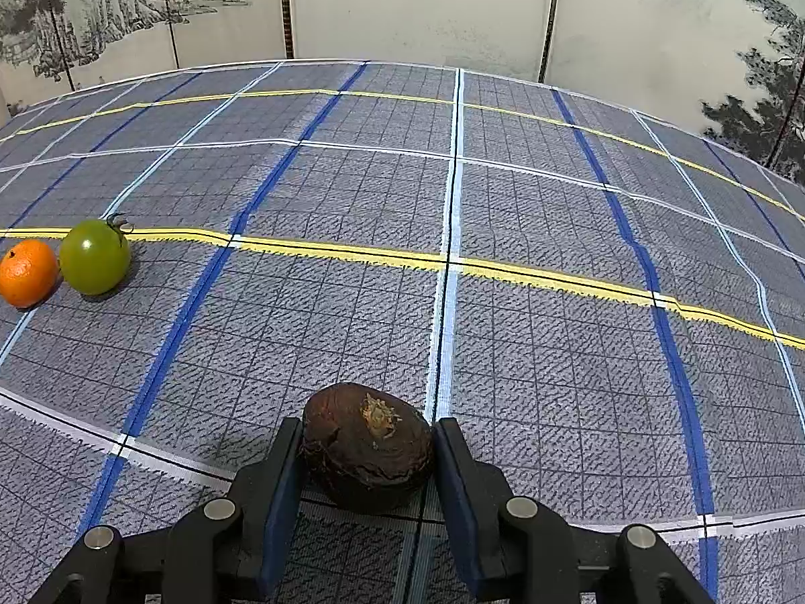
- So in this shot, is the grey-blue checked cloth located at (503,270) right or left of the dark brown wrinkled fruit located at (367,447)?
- Right.
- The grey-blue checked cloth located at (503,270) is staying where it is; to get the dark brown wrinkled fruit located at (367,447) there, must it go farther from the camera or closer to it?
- Farther.
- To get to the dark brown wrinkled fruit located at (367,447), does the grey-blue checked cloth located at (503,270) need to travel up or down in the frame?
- Down.
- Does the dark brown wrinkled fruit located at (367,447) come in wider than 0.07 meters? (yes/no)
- No.
